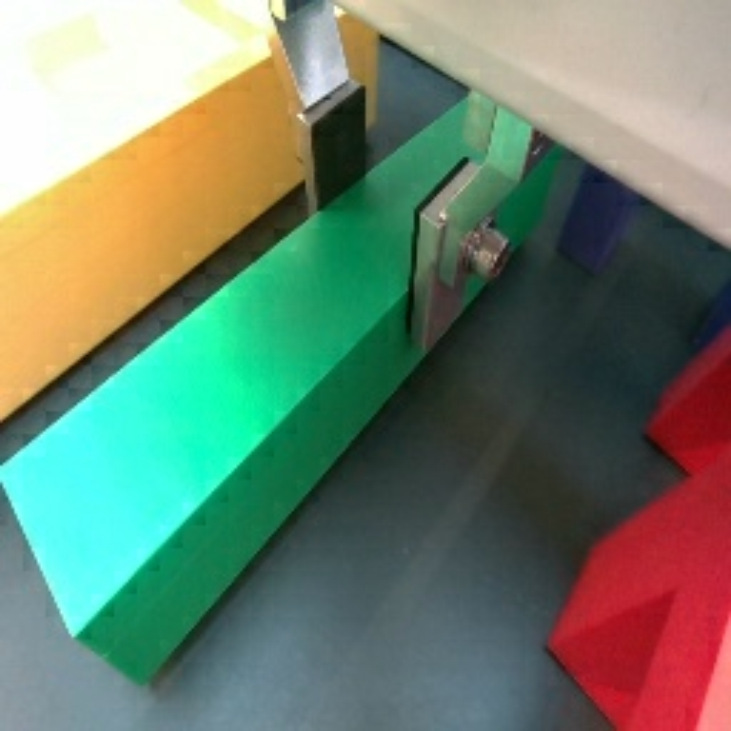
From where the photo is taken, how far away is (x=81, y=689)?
0.382 feet

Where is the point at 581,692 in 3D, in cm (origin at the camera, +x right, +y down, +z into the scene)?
(6.1, 6.7, 12.1)

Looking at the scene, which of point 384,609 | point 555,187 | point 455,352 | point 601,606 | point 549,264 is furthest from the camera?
point 555,187

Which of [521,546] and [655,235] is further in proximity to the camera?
[655,235]

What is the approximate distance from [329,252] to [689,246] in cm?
17.9

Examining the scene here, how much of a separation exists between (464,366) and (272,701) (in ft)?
0.351

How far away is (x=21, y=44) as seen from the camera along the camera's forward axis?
177 millimetres

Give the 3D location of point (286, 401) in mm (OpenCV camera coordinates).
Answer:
(-19, 7, 121)

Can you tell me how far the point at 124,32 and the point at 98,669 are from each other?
0.187 m

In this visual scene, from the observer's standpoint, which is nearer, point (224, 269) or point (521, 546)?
point (521, 546)

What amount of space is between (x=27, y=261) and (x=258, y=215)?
95 millimetres

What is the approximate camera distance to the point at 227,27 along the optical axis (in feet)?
0.637

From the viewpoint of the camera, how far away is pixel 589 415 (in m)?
0.164

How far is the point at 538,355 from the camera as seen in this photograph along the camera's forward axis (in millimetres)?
176

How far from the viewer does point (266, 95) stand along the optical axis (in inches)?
6.99

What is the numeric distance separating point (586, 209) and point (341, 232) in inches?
4.30

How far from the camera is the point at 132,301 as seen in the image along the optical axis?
17.1 centimetres

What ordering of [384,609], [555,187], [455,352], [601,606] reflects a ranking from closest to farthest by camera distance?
[601,606]
[384,609]
[455,352]
[555,187]

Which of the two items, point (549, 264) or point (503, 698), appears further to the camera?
point (549, 264)

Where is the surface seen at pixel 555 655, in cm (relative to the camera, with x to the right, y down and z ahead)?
(5.5, 6.1, 12.3)

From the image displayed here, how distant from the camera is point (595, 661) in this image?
108mm

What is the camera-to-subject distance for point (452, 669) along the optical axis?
12.2cm

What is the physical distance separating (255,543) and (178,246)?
96mm
